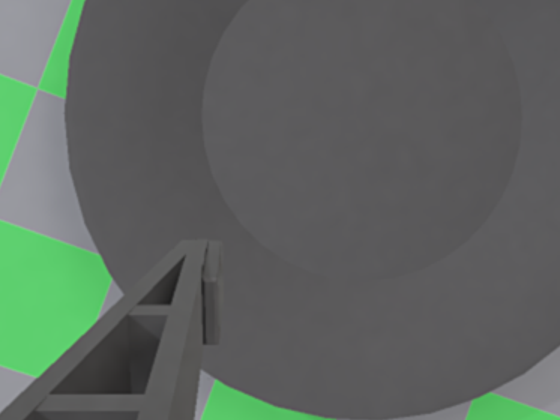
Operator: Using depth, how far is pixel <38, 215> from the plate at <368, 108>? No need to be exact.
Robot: 108 millimetres
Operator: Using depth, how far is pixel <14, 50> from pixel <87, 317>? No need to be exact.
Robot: 85 millimetres
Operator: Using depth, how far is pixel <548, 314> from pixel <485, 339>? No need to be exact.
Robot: 21 millimetres
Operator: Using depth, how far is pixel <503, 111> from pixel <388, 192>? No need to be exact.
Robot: 47 millimetres
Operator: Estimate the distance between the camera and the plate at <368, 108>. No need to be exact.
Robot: 246 millimetres
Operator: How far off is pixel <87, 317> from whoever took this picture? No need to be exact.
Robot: 241 millimetres
